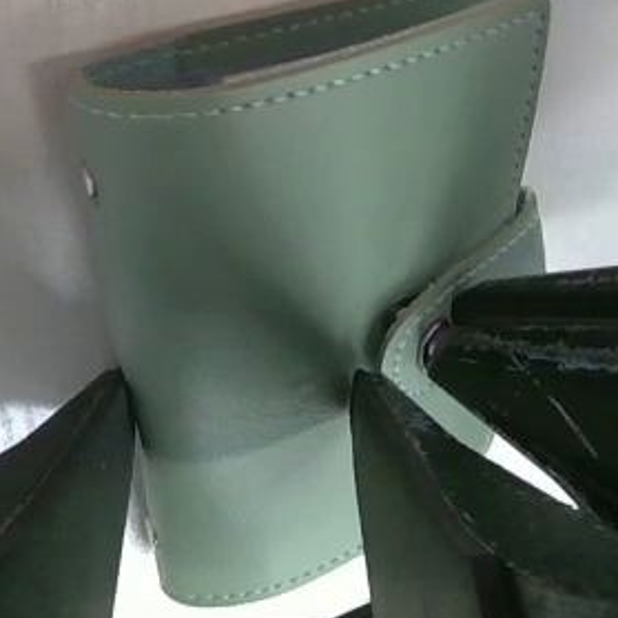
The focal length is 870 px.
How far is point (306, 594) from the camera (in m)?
0.21
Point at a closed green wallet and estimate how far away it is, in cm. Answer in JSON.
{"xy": [291, 251], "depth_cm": 12.7}
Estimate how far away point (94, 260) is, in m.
0.14
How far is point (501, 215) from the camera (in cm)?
14.8
